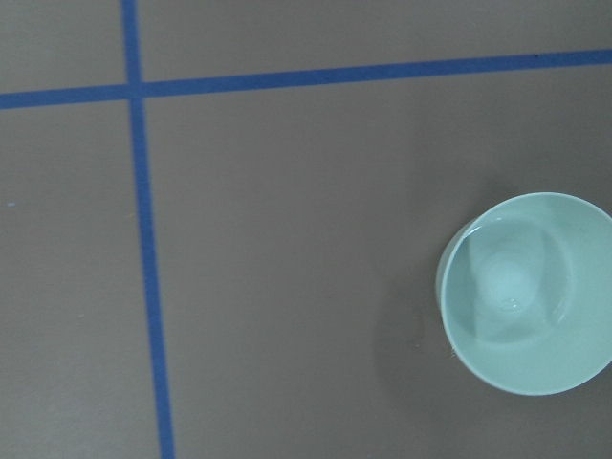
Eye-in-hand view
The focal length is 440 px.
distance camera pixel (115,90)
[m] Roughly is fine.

0.29 m

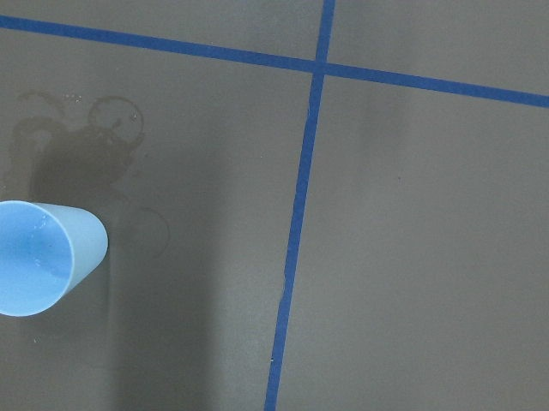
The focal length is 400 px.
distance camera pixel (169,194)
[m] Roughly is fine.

0.34 m

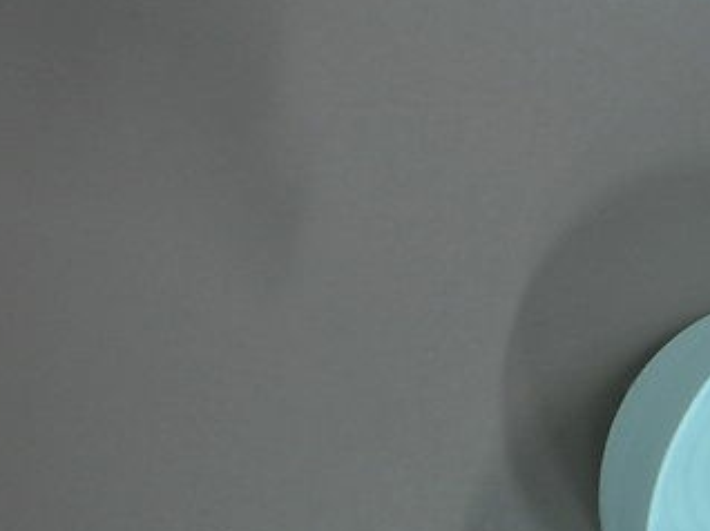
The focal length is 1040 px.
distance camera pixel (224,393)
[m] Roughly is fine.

0.25 m

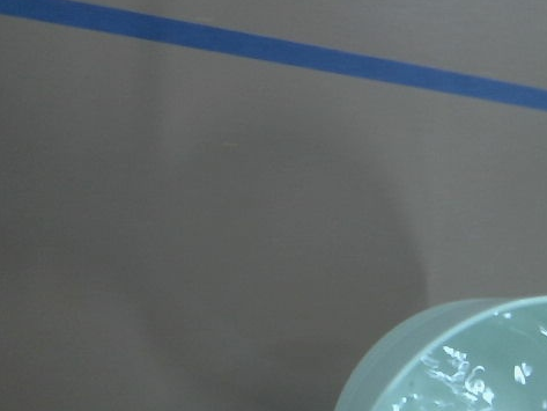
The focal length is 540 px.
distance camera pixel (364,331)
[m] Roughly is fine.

0.24 m

